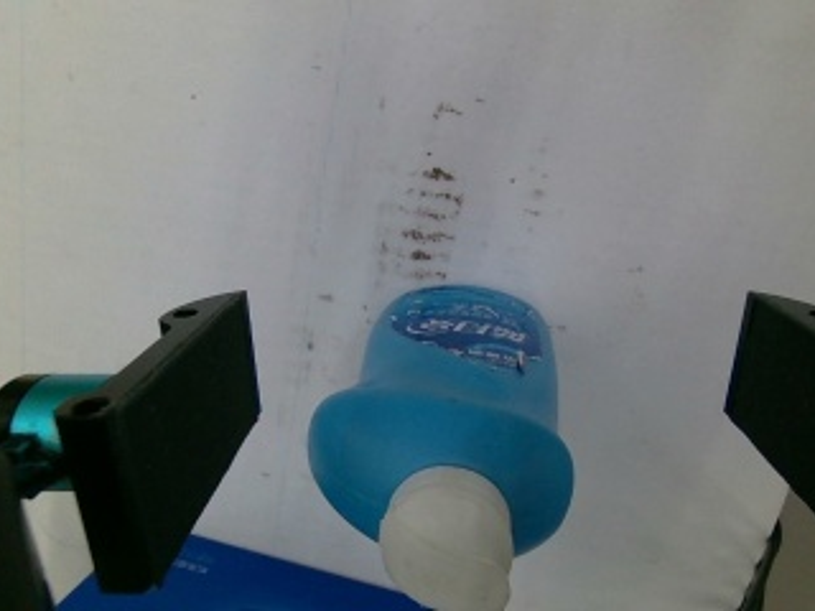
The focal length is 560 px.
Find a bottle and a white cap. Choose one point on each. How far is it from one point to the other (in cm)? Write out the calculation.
Bottle: pixel (441, 456), depth ≈ 14.9 cm
White cap: pixel (444, 528), depth ≈ 12.7 cm
Difference in the image plane ≈ 1.0 cm
Depth difference = 14.9 - 12.7 = 2.2 cm
Distance = √(difference in the image plane² + depth difference²) = √(1.0² + 2.2²) = 2.4 cm
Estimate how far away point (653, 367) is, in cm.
31.4
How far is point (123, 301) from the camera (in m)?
0.335
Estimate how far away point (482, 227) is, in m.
0.304
